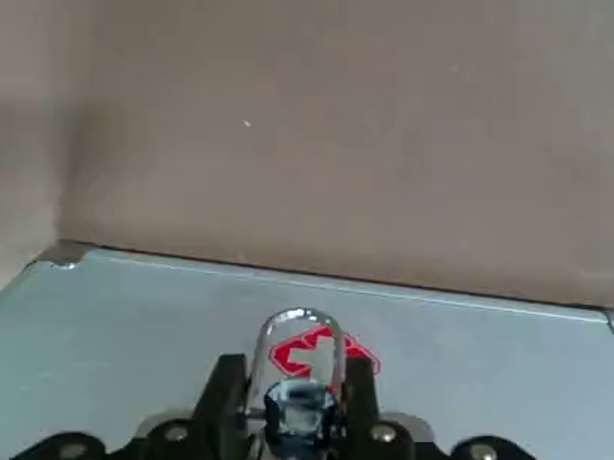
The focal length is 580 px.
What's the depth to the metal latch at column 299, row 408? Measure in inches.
about 5.3 in
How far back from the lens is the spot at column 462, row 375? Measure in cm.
about 18.3 cm
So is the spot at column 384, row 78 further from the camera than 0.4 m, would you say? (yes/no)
no
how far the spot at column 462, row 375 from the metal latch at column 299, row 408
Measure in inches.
about 2.8 in
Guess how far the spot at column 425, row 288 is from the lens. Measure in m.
about 0.231 m
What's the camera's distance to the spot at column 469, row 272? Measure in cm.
about 22.9 cm
